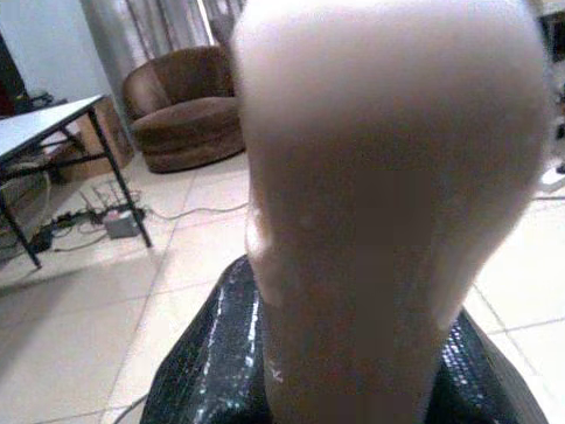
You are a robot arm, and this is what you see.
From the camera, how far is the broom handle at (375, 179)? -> approx. 0.057 metres
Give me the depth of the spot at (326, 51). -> approx. 0.057 metres
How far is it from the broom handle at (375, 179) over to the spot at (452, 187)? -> approx. 0.010 metres
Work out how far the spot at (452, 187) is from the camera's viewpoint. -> approx. 0.058 metres
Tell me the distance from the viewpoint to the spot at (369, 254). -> approx. 0.060 metres
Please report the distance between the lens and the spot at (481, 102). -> approx. 0.057 metres
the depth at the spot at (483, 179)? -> approx. 0.059 metres
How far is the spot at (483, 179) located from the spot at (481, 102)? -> approx. 0.009 metres
